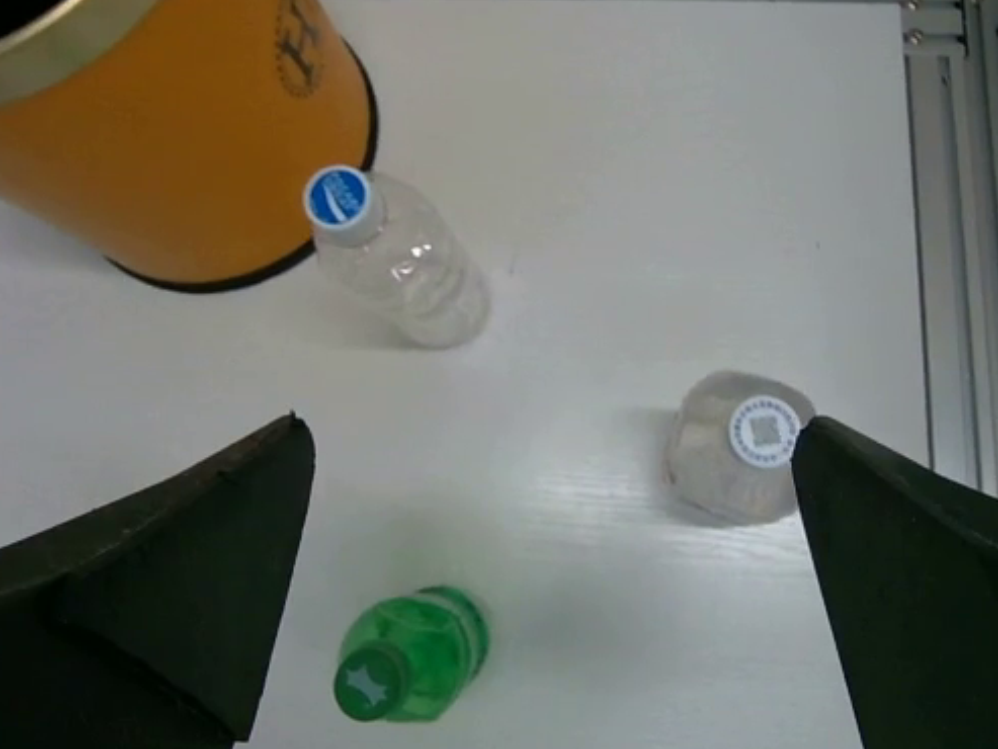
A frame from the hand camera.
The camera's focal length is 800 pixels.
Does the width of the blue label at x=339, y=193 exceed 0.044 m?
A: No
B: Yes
A

